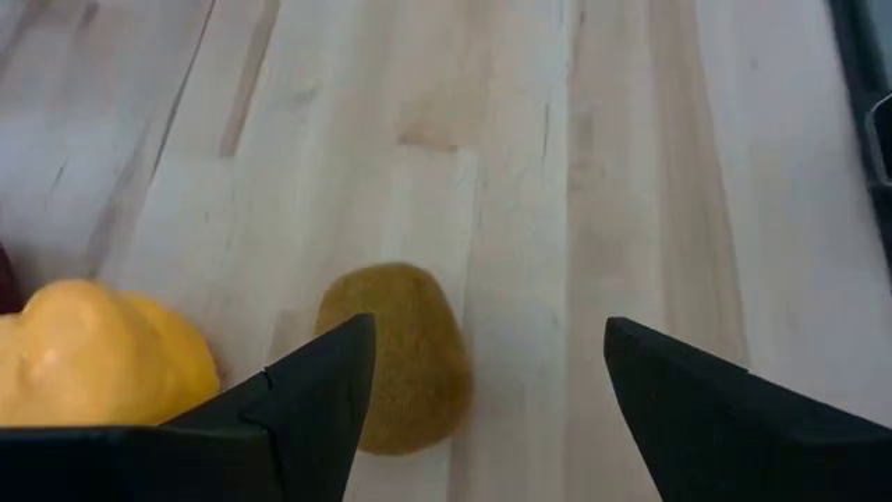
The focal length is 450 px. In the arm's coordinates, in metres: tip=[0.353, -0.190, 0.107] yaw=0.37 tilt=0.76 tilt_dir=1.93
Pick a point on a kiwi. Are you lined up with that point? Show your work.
Kiwi: at (399, 356)
Going straight down, the gripper lands at: (473, 385)
Offset right in the picture: about -0.027 m
Offset up in the picture: about 0.004 m
Picture right, in the arm's axes = (cos(yaw), sin(yaw)) = (cos(0.37), sin(0.37)) = (0.932, 0.362)
Picture up, in the arm's axes = (-sin(yaw), cos(yaw)) = (-0.362, 0.932)
Move = offset right * picture right + offset up * picture up = -0.027 * (0.932, 0.362) + 0.004 * (-0.362, 0.932) = (-0.027, -0.006) m
New position = tip + move = (0.353, -0.190) + (-0.027, -0.006) = (0.326, -0.196) m
Distance to move = sqrt((-0.027)^2 + (-0.006)^2) = 0.028 m
Lined up (within 0.02 m)? 0.028 >= 0.02, so no
